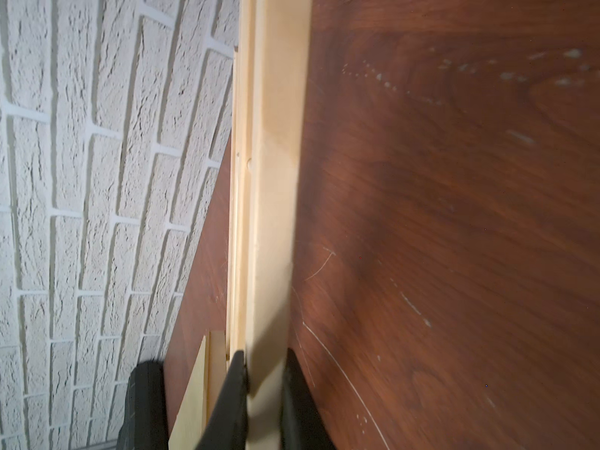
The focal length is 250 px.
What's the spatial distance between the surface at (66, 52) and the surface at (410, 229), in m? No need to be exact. About 0.44 meters apart.
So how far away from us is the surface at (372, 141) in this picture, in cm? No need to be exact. 19 centimeters or so.
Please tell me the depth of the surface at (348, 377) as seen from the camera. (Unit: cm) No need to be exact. The camera is 18 centimeters from the surface at (348, 377).
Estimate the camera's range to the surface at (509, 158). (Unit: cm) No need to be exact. Roughly 13 centimeters from the viewpoint.
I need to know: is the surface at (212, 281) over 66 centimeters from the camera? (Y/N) N.
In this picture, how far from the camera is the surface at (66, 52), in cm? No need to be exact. The surface at (66, 52) sits about 29 centimeters away.
